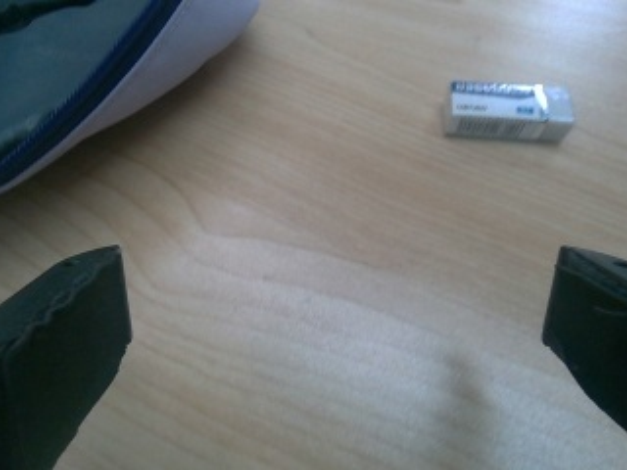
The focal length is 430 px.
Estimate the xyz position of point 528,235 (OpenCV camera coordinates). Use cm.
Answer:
(7.1, 0.0, 14.3)

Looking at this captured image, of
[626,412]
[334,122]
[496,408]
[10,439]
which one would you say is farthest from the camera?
[334,122]

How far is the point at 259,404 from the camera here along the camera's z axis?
118mm

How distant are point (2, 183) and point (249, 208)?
0.075 m

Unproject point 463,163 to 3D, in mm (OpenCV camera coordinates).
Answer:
(55, -26, 158)

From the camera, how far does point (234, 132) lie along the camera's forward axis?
0.166 m

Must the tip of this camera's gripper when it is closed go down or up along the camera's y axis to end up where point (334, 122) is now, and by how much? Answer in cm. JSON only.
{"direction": "up", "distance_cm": 5.1}

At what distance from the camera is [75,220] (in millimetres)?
147

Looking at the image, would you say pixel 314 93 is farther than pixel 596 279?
Yes

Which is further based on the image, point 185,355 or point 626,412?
point 185,355

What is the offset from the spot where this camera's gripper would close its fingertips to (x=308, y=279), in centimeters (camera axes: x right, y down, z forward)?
(-0.6, 0.8, 2.4)

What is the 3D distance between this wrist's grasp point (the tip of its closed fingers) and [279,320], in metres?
0.030

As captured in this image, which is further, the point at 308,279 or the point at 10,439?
the point at 308,279

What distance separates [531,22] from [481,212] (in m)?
0.109

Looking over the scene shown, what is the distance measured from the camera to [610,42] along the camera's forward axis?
18.8 cm

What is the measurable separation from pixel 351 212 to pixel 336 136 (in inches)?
1.36

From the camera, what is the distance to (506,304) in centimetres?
13.2

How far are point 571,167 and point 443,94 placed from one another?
5.5cm

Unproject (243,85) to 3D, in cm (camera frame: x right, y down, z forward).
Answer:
(-2.9, -6.3, 17.9)

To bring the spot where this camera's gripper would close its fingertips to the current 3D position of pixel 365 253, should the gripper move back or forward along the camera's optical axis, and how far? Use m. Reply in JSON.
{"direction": "forward", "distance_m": 0.028}

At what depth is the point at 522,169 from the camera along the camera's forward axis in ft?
0.512

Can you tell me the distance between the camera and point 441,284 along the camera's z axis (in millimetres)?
135

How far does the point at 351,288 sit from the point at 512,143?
8.5cm

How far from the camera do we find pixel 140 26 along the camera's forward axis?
0.127m

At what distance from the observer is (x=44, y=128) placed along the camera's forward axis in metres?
0.119

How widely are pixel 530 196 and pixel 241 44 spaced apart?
137 millimetres

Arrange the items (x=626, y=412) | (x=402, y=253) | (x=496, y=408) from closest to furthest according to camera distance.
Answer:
(x=626, y=412) < (x=496, y=408) < (x=402, y=253)
